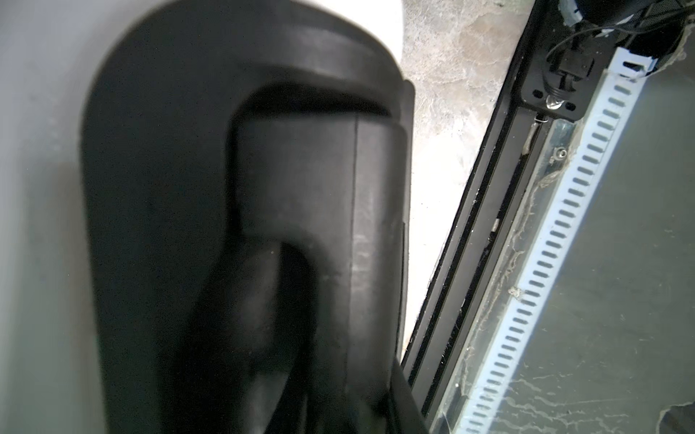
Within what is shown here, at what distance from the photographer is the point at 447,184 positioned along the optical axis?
0.261 meters

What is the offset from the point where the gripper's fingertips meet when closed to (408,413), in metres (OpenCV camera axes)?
(0.017, -0.003, -0.032)

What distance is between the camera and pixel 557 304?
0.276 m

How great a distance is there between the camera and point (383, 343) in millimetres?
74

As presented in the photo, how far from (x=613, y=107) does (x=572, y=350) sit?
10.00 inches

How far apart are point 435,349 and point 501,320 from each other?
8.2 cm

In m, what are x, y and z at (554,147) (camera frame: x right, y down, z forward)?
(0.218, -0.070, 0.251)

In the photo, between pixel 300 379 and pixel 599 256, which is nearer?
pixel 300 379

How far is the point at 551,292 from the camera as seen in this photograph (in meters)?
0.275

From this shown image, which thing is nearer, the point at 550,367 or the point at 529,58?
the point at 529,58

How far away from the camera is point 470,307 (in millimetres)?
281

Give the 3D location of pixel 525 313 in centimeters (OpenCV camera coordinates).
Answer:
(20.8, 10.1, 27.9)

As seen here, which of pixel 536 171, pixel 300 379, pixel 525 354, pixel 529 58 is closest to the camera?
pixel 300 379

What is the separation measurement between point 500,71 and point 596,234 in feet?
0.640

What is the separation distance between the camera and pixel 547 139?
25.1 cm

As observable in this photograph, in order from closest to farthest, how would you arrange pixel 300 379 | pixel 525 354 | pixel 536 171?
pixel 300 379, pixel 536 171, pixel 525 354

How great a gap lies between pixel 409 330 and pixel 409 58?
0.275 metres

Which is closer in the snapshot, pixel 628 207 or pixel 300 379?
pixel 300 379

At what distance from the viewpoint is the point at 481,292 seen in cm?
27.7

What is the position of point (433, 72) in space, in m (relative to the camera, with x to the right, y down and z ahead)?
(0.089, -0.137, 0.242)

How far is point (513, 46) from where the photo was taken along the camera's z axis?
23.9 cm

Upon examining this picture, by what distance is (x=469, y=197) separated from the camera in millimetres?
262

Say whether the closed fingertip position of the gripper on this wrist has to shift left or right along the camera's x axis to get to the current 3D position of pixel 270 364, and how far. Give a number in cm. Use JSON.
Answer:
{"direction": "left", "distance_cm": 2.5}

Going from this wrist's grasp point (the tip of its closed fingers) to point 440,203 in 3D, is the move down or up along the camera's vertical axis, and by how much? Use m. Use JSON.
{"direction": "up", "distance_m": 0.067}

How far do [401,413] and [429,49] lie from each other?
0.912 feet

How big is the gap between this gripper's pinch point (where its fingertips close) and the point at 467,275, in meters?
0.227

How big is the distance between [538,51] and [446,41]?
85mm
